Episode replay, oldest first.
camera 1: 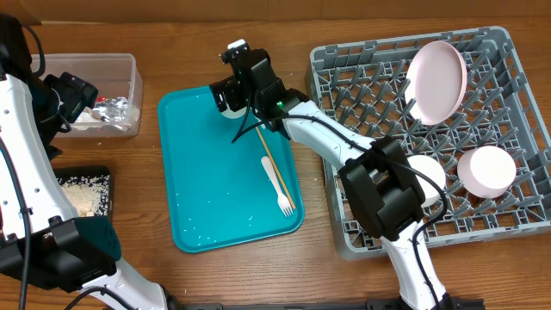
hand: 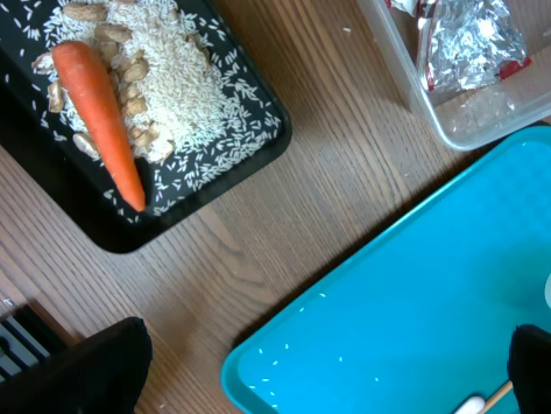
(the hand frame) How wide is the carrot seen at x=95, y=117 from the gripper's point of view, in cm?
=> 2.6 cm
